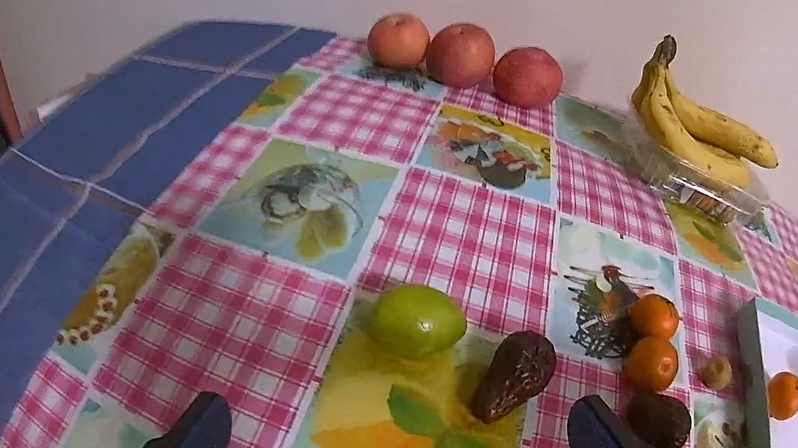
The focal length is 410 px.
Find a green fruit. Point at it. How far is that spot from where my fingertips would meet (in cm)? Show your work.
Where the fingertips would meet: at (394, 380), depth ≈ 13.1 cm
Green fruit: at (416, 322), depth ≈ 20.4 cm
Ahead = object depth - fingertip depth = 20.4 - 13.1 = 7.3 cm
Right of the fingertips ≈ 1.1 cm
Down from the fingertips ≈ -1.1 cm
Total distance = sqrt(ahead^2 + right^2 + down^2) = sqrt(7.3^2 + 1.1^2 + (-1.1)^2) = 7.5 cm
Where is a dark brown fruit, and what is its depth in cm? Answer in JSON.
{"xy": [519, 372], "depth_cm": 19.8}
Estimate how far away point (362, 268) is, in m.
0.257
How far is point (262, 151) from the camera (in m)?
0.315
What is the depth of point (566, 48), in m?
0.422
